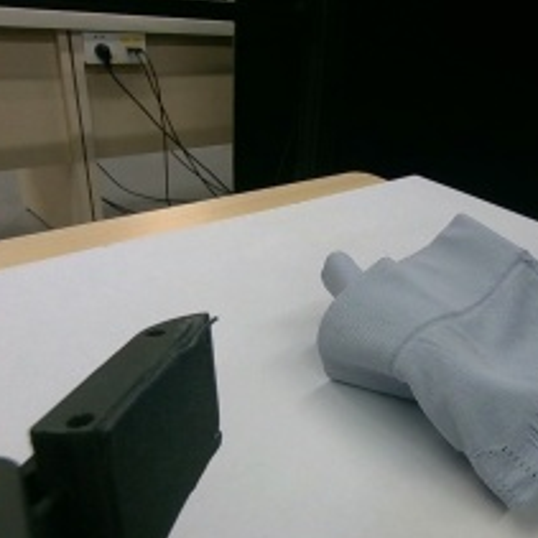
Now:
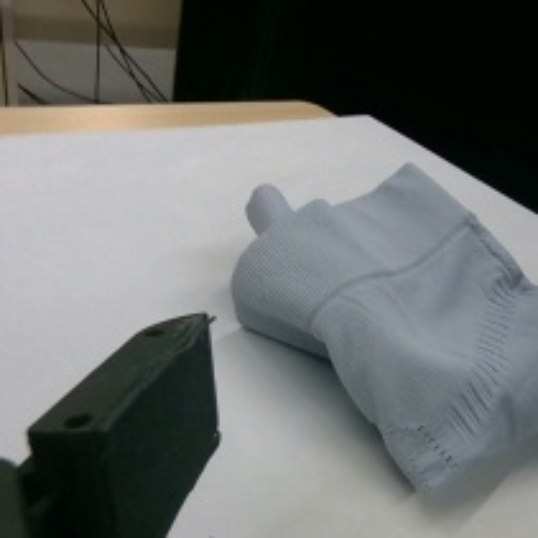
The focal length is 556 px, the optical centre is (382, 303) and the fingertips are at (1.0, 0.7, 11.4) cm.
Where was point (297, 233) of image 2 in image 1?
[368, 289]
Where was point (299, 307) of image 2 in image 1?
[380, 353]
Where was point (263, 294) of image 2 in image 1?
[346, 347]
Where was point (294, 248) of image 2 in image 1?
[368, 303]
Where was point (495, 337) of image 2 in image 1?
out of view
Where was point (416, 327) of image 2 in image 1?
[487, 359]
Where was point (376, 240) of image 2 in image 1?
[440, 286]
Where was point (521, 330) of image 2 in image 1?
out of view
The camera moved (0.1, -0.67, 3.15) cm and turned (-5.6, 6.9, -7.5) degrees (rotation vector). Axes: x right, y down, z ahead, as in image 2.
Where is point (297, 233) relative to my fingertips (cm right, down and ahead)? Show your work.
Match in image 1: (368, 289)
Lens distortion: small
With the camera's turn undone = (368, 289) rotated by (5.6, -6.9, 7.5) degrees = (306, 228)
Disparity in x = 306 - 297 = 9 px, too small to triangulate
Estimated depth ≈ 27.8 cm
Right of the camera = (x - centre x) × depth / focal length = (297 - 382) × 27.8 / 556 = -4.2 cm
Down from the camera = (y - centre y) × depth / focal length = (233 - 303) × 27.8 / 556 = -3.5 cm
Offset = (right, down, depth) - fingertips = (-4.2, -3.5, 27.8) - (1.0, 0.7, 11.4) = (-5.2, -4.2, 16.4) cm
If I closed now, would that point be between the fingertips? no
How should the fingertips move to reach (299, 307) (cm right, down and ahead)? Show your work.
Match in image 1: (380, 353)
Lens distortion: small
With the camera's turn undone = (380, 353) rotated by (5.6, -6.9, 7.5) degrees = (310, 294)
Disparity in y = 294 - 307 = -13 px
Pixels from centre = 294 - 303 = -9 px
Depth = (focal length × move down - pixels from centre × move ahead) / disparity = (556 × (-0.67) - (-9) × 3.15) / (-13) = (-372.52 - (-28.35)) / (-13) = -344.17 / (-13) = 26.5 cm
Right of the camera = (x - centre x) × depth / focal length = (299 - 382) × 26.5 / 556 = -4.0 cm
Down from the camera = (y - centre y) × depth / focal length = (307 - 303) × 26.5 / 556 = 0.2 cm
Offset = (right, down, depth) - fingertips = (-4.0, 0.2, 26.5) - (1.0, 0.7, 11.4) = (-5.0, -0.5, 15.1) cm
If I closed now, would that point be between the fingertips? no
